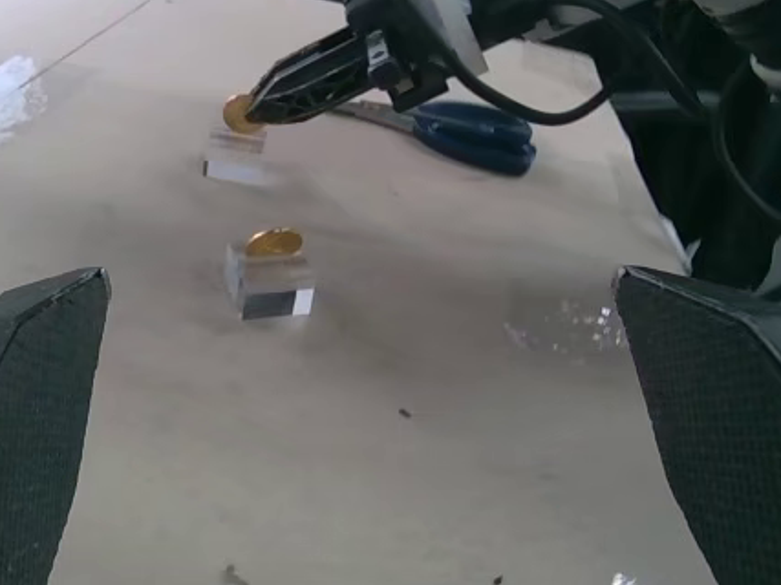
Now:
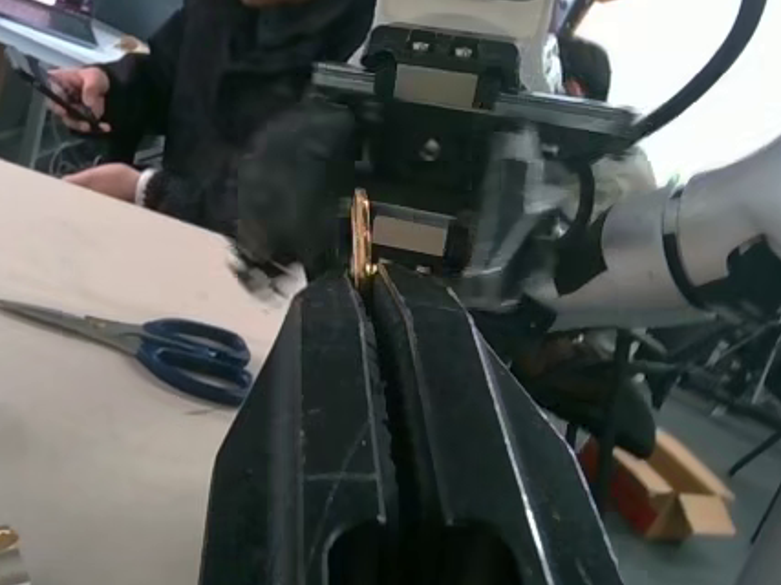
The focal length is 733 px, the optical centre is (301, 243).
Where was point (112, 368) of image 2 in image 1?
[389, 143]
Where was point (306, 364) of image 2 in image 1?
on the gripper
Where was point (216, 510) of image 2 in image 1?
on the gripper
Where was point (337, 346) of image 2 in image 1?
on the gripper
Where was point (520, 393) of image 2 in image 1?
on the gripper
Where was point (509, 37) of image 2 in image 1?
out of view
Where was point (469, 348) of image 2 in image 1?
on the gripper
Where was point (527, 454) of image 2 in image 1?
on the gripper
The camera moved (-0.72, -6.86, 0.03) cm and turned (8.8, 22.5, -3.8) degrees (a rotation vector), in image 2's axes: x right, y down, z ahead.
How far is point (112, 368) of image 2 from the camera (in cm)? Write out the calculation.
In image 1: (389, 143)
Lens distortion: small
Without the rotation = (389, 143) rotated by (-8.8, -22.5, 3.8) degrees = (99, 253)
Disparity in y = 253 - 368 = -115 px
Pixels from centre = 253 - 243 = 10 px
Depth = (focal length * move down - pixels from centre * move ahead) / disparity = (733 * (-6.86) - 10 * 0.03) / (-115) = (-5028.38 - 0.3) / (-115) = -5028.68 / (-115) = 43.7 cm
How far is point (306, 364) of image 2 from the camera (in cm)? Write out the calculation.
In image 1: it moves with the camera, so can't triangulate
Estimated depth ≈ 7.0 cm
